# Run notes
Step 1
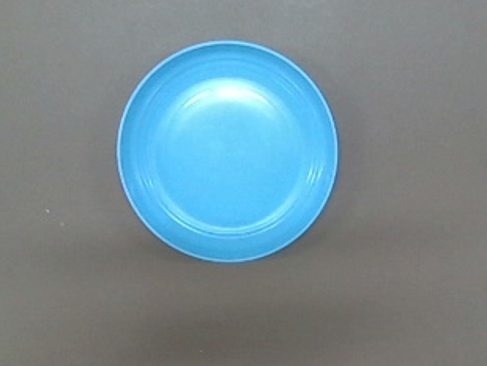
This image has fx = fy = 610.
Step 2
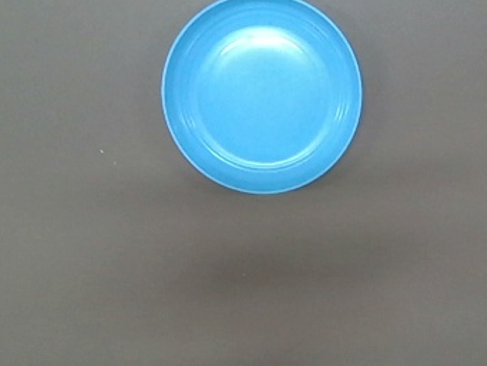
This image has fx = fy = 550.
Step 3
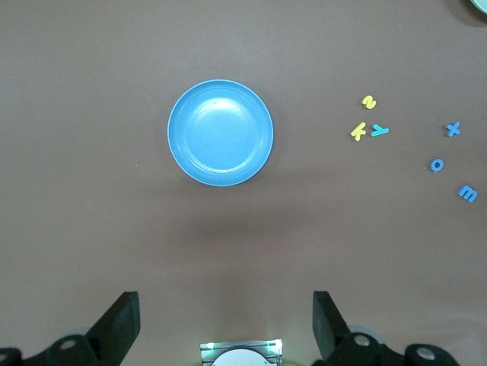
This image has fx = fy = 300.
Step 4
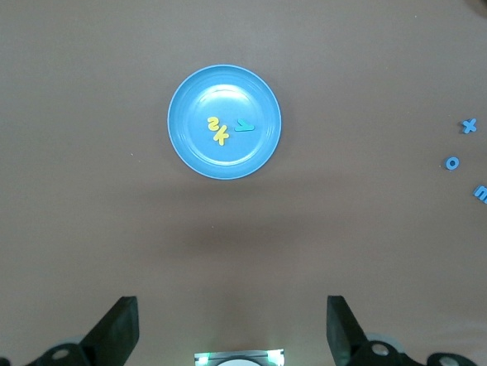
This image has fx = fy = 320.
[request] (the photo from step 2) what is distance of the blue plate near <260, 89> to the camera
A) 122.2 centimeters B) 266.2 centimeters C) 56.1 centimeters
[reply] C
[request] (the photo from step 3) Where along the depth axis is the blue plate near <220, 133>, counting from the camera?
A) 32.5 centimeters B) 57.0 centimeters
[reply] B
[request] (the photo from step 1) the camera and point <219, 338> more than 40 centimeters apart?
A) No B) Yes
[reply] B
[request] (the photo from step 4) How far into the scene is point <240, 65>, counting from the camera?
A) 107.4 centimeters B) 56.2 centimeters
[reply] B
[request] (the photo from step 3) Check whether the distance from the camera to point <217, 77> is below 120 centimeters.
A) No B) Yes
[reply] B
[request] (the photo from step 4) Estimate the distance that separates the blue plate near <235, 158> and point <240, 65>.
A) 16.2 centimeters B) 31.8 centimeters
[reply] A
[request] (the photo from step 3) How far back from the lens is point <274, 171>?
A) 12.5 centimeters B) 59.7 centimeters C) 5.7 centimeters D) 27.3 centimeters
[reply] B
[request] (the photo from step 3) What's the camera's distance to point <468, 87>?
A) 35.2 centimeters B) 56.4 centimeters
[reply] B
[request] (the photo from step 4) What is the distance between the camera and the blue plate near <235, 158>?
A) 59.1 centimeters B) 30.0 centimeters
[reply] A
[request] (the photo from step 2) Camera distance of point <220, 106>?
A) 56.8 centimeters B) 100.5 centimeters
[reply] A
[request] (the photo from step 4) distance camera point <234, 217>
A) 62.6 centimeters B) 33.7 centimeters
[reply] A
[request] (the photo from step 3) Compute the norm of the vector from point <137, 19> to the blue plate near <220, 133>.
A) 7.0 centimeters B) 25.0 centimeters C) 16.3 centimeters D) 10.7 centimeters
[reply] B
